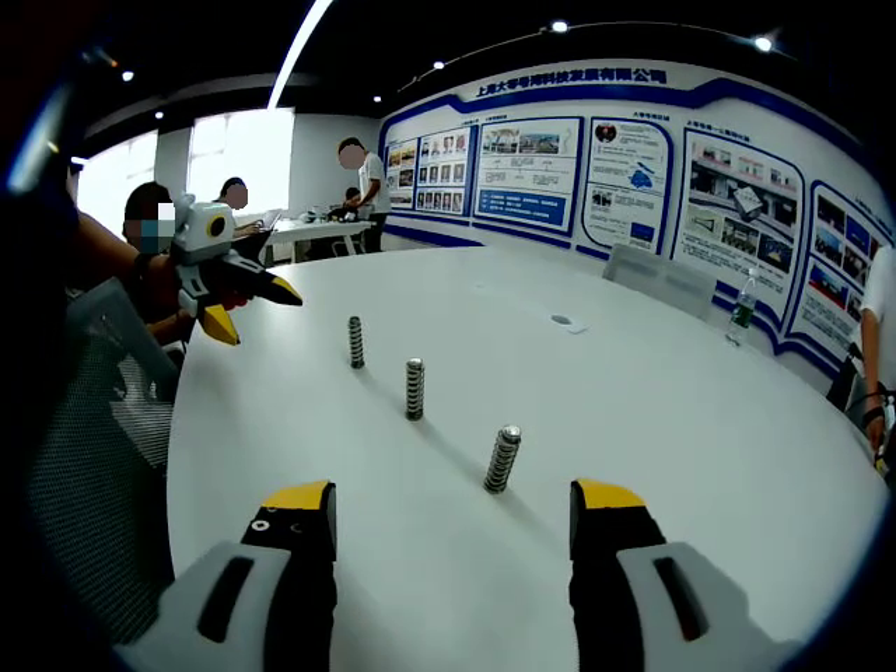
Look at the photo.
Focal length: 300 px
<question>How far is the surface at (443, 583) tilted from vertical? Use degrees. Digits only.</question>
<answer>90</answer>
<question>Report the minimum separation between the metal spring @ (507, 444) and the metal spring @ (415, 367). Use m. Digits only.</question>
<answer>0.087</answer>
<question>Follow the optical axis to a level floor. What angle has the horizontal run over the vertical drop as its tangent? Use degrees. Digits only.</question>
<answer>64</answer>
